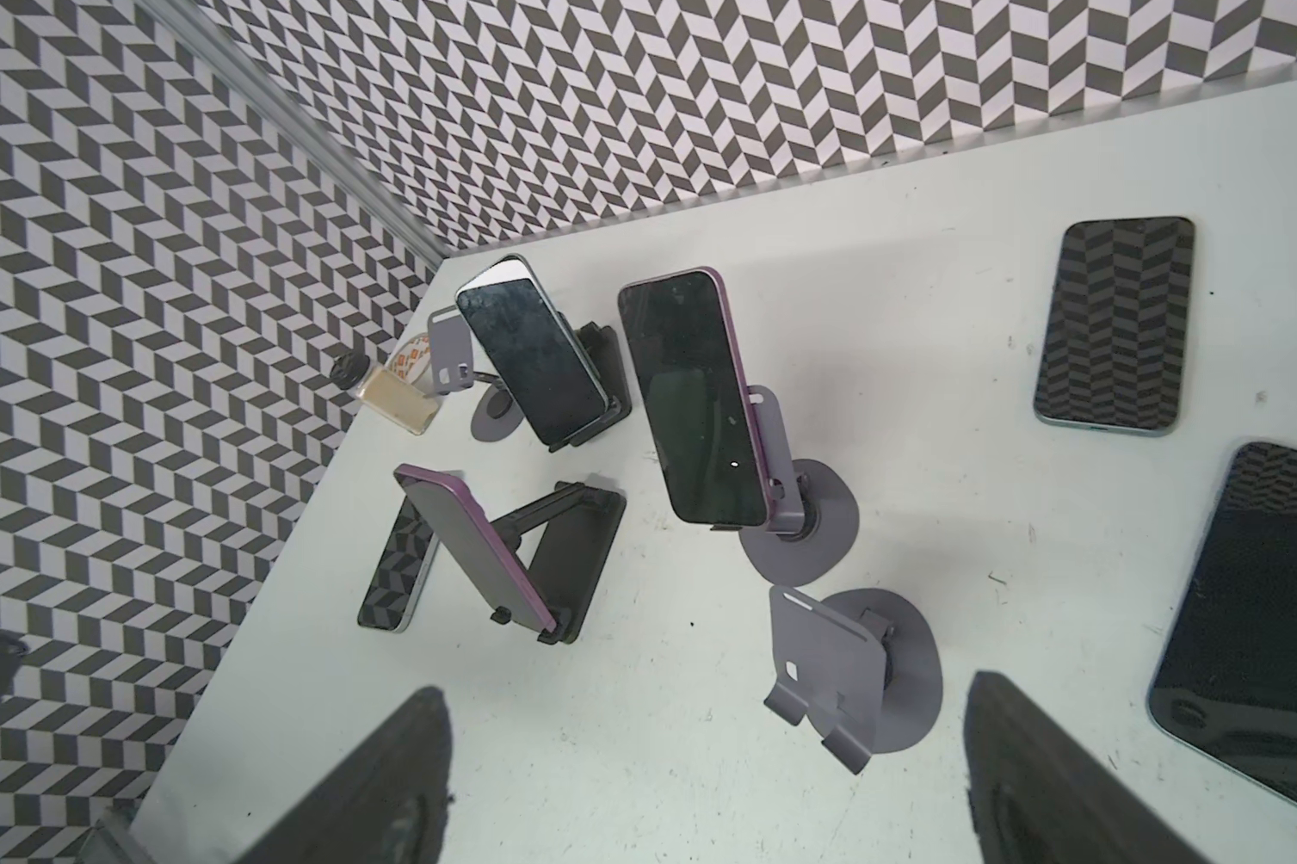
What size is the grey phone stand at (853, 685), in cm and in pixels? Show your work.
True span ≈ 10.1 cm
Endpoints: (851, 771), (857, 589)
Span in the image = √((857 - 851)² + (771 - 589)²) = 182 px
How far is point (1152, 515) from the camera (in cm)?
30.6
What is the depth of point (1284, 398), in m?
0.304
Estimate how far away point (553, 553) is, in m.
0.476
